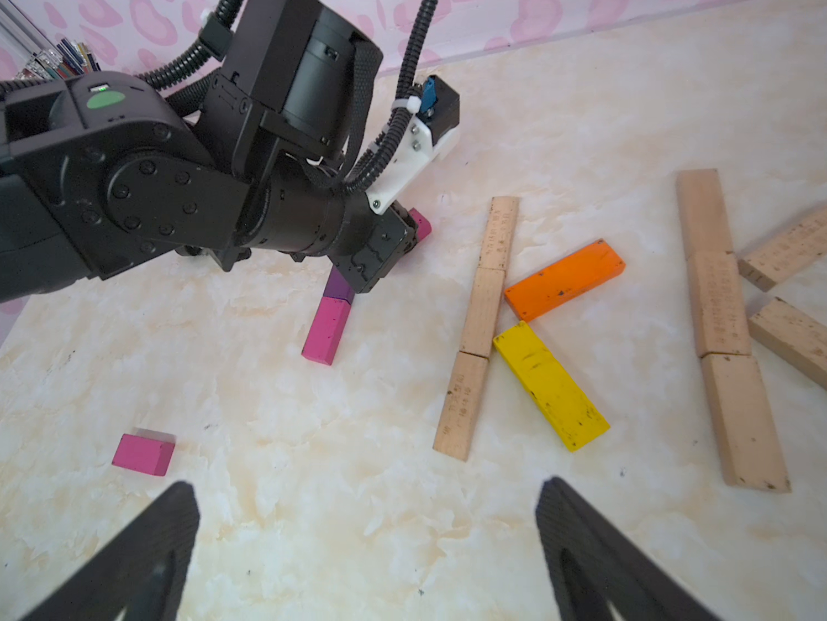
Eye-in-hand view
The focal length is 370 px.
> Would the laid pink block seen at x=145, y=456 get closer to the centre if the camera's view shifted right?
No.
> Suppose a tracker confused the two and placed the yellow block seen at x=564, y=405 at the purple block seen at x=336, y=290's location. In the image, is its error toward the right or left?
Left.
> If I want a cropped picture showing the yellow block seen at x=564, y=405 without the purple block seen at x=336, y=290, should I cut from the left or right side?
Left.
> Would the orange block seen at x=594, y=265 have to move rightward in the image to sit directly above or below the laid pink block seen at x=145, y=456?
No.
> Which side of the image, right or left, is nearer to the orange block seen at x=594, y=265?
Right.
